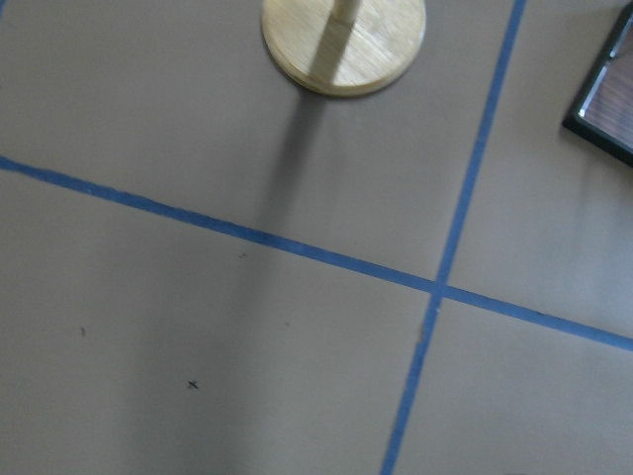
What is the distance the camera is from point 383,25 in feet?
1.218

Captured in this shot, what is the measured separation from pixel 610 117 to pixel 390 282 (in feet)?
0.760

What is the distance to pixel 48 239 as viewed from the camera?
351 mm

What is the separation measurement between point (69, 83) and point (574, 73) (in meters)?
0.418

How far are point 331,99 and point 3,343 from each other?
1.039 ft

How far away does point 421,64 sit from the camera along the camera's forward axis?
1.255 ft

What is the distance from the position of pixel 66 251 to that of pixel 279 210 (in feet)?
0.545

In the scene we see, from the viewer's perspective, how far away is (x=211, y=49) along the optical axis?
37.0cm

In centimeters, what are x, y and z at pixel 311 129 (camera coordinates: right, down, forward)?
(-0.5, -8.7, 37.2)

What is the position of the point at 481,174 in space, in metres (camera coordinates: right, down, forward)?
(0.136, -0.051, 0.380)

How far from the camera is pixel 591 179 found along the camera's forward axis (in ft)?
1.272

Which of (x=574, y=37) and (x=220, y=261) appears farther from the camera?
(x=574, y=37)

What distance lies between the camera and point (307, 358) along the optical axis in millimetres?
360

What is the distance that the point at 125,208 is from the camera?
357 mm

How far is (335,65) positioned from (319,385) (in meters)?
0.254

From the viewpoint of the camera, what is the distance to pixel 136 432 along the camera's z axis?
347 mm

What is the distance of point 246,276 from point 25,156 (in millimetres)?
195

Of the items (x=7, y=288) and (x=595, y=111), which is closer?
(x=7, y=288)

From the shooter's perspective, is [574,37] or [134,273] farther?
[574,37]

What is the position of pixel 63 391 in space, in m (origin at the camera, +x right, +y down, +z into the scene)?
(-0.192, 0.117, 0.345)

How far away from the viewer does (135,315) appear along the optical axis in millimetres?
352
